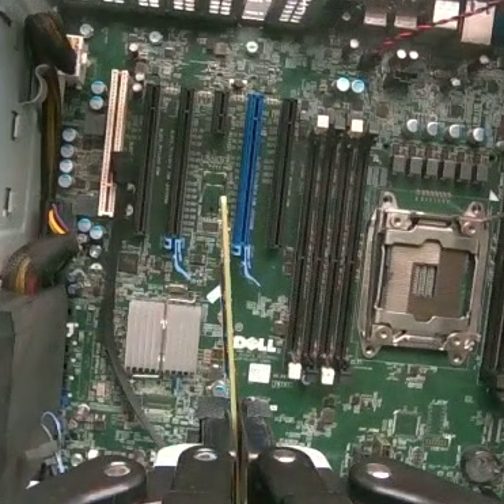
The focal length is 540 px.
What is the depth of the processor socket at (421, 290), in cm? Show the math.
True span ≈ 8.2 cm
Edge pixels: (416, 346), (430, 214)
Span in the image = √((430 − 416)² + (346 − 214)²) = 133 px
Depth = focal length × true span / span in the image = 540 × 8.2 / 133 = 33.3 cm
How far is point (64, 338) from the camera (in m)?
0.30
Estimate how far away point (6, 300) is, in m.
0.23
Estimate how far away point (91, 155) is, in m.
0.32
